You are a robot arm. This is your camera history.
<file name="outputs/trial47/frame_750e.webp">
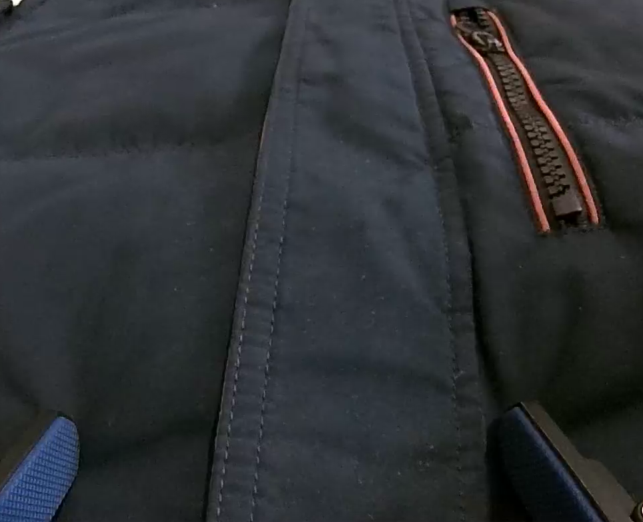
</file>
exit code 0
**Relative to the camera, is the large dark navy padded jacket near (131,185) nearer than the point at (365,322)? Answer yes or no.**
No

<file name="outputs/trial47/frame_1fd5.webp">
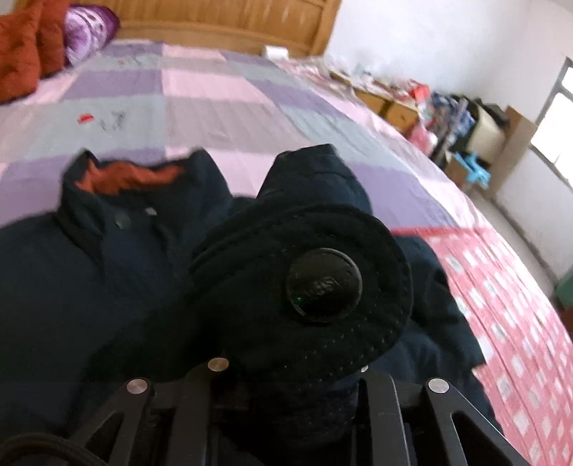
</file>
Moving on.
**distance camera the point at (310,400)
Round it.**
Roughly 0.06 m from the viewpoint.

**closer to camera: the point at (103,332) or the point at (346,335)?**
the point at (346,335)

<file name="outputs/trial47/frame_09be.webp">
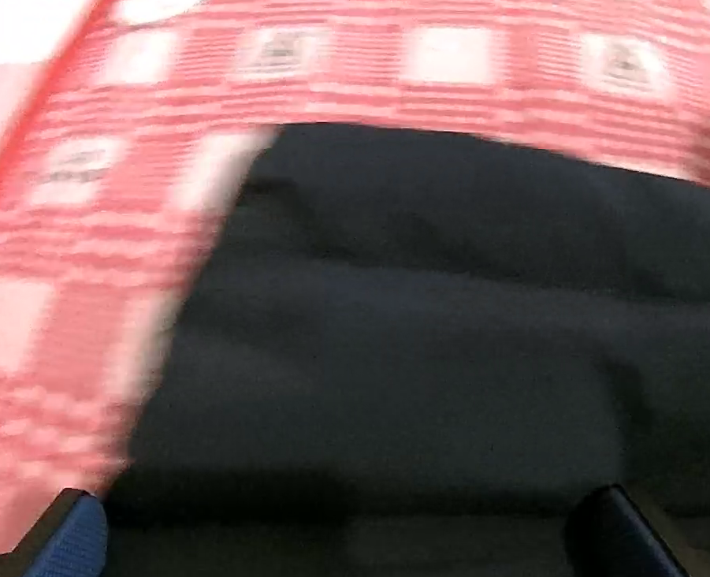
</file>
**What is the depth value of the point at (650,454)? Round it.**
The depth is 0.10 m.

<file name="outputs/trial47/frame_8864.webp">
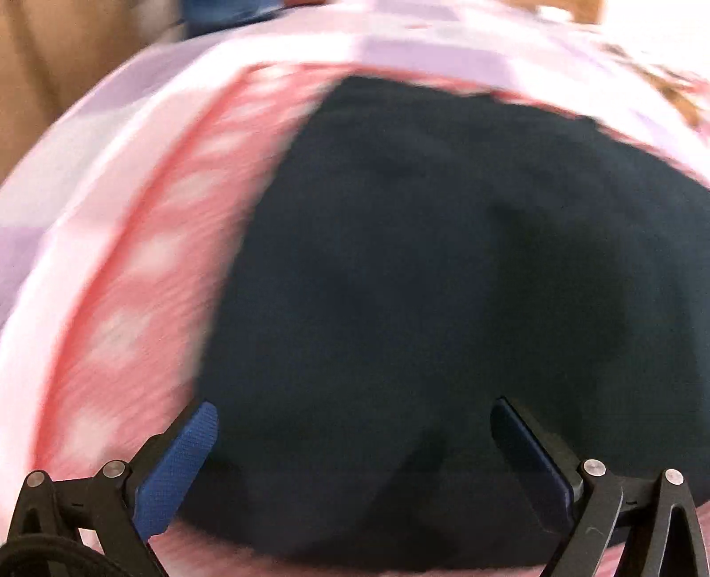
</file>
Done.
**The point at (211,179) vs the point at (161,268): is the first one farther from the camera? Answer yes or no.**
Yes

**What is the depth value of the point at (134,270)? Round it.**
Looks like 0.15 m.

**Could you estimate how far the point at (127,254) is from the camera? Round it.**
0.16 m or so.

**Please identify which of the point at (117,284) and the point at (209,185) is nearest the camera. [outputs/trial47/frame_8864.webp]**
The point at (117,284).

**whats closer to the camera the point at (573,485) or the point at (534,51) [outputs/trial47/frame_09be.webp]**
The point at (573,485) is the nearer one.

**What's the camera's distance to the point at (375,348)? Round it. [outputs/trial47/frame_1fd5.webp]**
Roughly 0.07 m from the viewpoint.

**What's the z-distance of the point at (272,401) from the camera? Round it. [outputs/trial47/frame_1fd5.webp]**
About 0.06 m.

